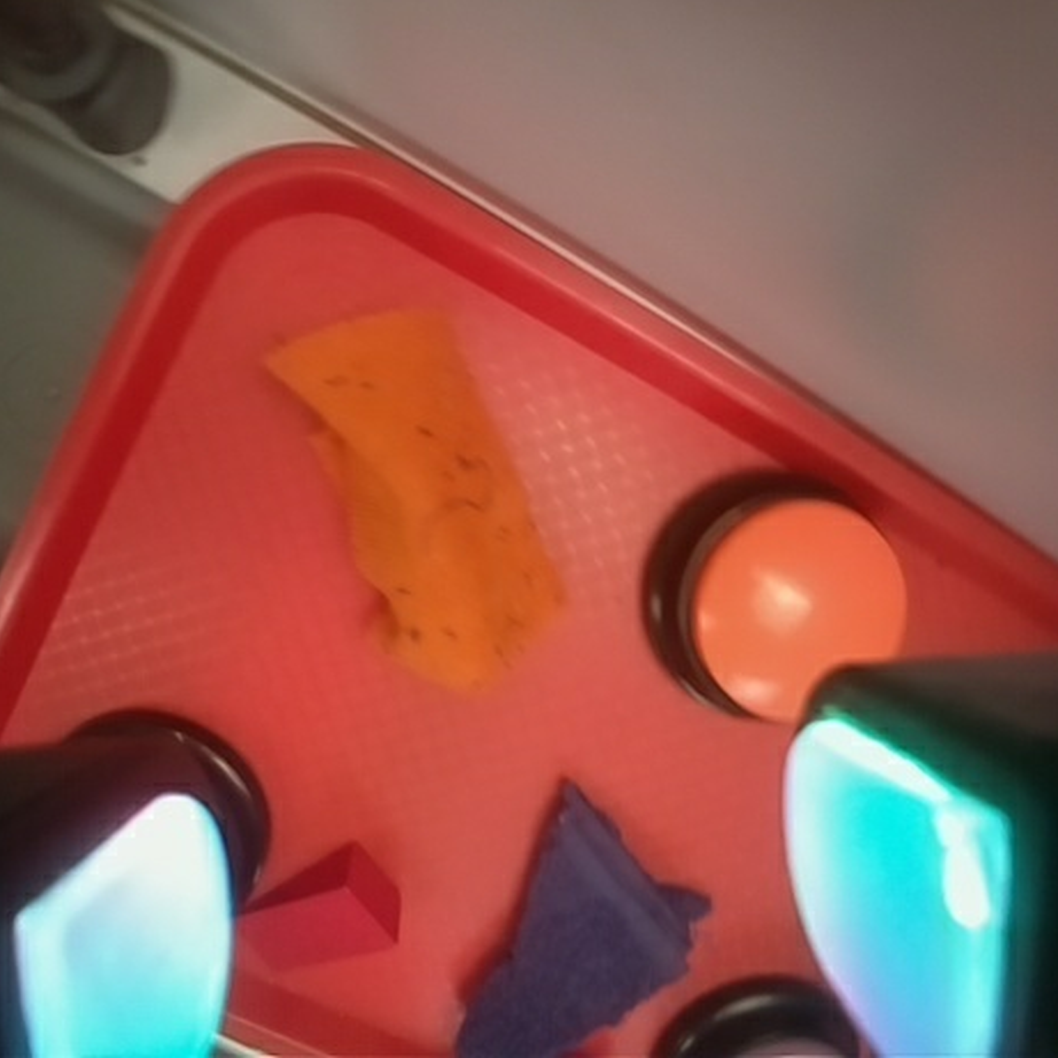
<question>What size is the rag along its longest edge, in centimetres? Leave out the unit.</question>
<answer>10.7</answer>
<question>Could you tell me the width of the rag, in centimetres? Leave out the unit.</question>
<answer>5.3</answer>
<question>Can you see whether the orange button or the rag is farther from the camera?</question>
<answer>orange button</answer>
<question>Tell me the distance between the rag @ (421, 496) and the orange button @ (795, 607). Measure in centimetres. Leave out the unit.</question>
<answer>12.7</answer>
